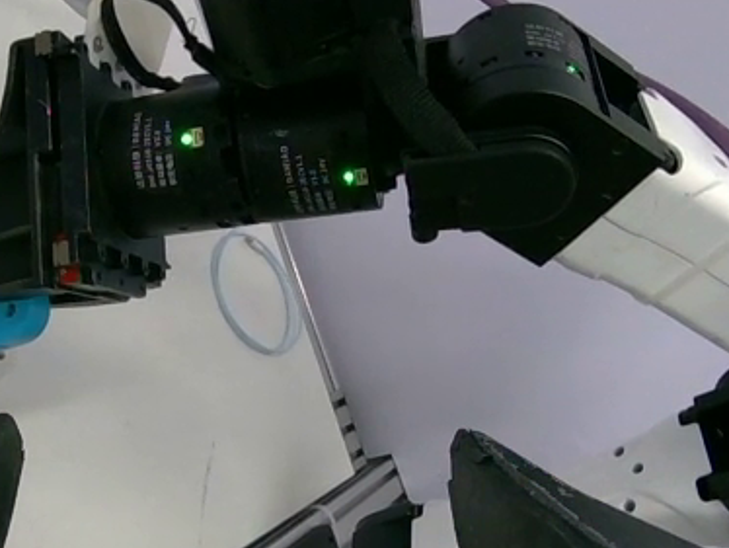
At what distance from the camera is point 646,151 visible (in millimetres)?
266

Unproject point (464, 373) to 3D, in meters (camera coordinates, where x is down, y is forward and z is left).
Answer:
(0.105, 0.815, -0.103)

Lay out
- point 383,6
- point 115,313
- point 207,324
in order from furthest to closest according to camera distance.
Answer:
point 207,324, point 115,313, point 383,6

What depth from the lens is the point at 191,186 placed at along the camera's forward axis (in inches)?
11.26

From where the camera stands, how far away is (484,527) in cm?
12.6

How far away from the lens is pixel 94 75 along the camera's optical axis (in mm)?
291

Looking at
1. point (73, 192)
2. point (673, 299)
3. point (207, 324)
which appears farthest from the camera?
point (207, 324)

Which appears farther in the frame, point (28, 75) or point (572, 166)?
point (28, 75)

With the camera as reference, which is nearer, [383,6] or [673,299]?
[383,6]

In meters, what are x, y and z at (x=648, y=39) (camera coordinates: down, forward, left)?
(-0.205, 0.735, -0.248)

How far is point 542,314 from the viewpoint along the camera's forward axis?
781 millimetres

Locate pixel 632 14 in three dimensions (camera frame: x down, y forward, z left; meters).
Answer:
(-0.228, 0.739, -0.235)

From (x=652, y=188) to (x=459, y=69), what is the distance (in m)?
0.077

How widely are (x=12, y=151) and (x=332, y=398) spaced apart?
0.562 m

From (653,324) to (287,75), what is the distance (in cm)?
57.5

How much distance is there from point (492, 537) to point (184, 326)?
1.675 feet

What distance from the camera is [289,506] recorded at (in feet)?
2.132

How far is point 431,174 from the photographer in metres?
0.259

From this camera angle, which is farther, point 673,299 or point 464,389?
point 464,389

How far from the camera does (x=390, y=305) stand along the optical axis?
842 mm

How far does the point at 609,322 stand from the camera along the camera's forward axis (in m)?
0.758

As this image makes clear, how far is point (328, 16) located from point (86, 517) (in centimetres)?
34.2

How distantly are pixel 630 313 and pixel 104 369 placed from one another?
49.2 cm
